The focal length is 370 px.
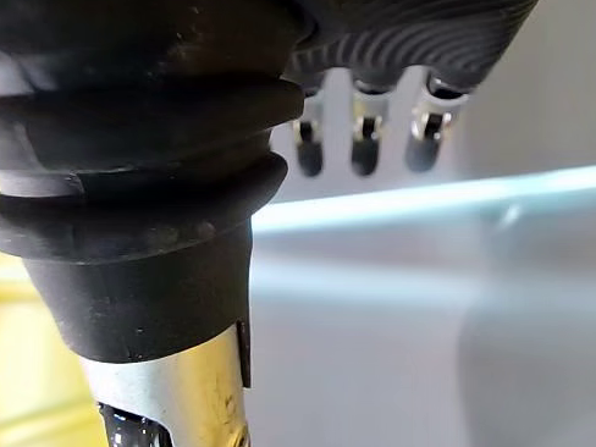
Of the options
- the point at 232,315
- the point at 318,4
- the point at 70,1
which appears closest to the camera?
the point at 70,1

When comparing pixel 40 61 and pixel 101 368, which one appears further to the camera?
pixel 101 368

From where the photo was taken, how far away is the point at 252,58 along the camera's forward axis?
63 millimetres

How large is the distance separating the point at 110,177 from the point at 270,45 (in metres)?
0.04

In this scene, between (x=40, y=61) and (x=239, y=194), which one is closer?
(x=40, y=61)

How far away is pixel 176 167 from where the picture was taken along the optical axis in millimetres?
63

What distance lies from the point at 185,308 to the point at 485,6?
0.297 ft

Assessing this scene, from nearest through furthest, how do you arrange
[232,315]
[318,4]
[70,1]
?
[70,1], [318,4], [232,315]

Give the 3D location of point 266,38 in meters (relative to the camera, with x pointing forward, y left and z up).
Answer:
(0.063, 0.005, 0.032)

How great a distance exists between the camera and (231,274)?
0.273 feet

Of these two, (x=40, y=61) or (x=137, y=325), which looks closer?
(x=40, y=61)

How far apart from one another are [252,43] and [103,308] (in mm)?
55

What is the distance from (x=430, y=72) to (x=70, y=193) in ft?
0.33

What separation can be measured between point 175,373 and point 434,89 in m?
0.12

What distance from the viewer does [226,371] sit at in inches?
3.60

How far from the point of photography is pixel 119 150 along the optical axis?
0.178 ft

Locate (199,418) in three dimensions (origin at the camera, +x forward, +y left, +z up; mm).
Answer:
(87, 22, -45)

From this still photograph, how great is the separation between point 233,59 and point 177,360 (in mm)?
62

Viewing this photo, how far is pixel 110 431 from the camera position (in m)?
0.09

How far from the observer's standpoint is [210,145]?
6.2cm

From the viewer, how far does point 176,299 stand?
7.5 centimetres

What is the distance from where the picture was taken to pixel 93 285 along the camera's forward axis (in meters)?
0.07

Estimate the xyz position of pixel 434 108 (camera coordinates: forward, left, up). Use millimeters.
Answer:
(143, -54, 46)
